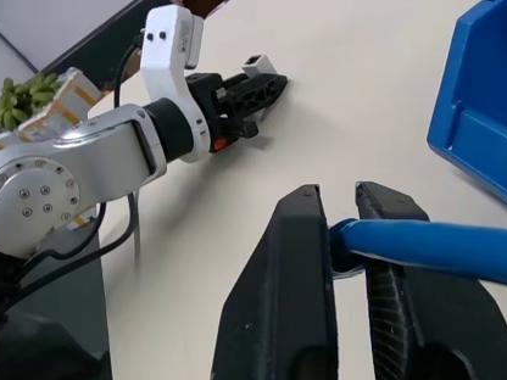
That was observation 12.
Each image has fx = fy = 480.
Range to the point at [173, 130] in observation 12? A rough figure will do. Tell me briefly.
Approximately 14 inches.
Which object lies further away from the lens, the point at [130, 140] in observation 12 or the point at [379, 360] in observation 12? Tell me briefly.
The point at [130, 140] in observation 12 is the farther one.
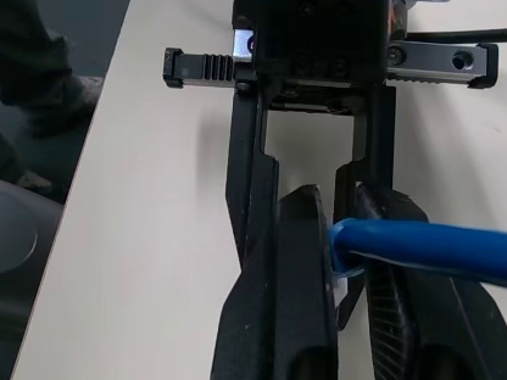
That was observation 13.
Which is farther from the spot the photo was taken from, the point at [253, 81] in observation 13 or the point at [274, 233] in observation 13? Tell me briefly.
I think the point at [253, 81] in observation 13.
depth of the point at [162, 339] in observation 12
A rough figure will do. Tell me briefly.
The camera is 12 inches from the point at [162, 339] in observation 12.
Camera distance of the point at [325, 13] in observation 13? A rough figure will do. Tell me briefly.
About 5 inches.
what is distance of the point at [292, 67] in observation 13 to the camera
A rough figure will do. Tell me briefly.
It's roughly 5 inches from the lens.
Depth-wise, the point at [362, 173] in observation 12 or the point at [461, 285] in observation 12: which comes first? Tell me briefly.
The point at [461, 285] in observation 12, by the look of it.
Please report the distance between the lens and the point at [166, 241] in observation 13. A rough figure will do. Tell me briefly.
7 inches, roughly.
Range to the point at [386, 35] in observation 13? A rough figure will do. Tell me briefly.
5 inches, roughly.
